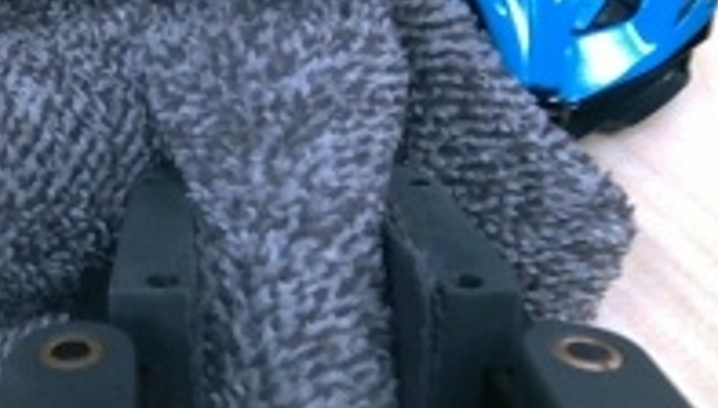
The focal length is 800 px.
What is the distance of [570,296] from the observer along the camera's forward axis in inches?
4.05

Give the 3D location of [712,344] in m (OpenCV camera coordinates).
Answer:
(0.052, 0.021, 0.133)

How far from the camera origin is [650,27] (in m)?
0.128

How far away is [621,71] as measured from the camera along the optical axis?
0.415ft

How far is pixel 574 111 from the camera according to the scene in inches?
5.01

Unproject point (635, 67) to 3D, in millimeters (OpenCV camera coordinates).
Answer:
(40, -21, 127)

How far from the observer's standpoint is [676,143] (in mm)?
145

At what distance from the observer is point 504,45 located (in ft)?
0.407

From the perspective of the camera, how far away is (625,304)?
133mm

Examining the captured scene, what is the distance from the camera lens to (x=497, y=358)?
0.074 meters

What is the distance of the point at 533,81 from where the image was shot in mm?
124
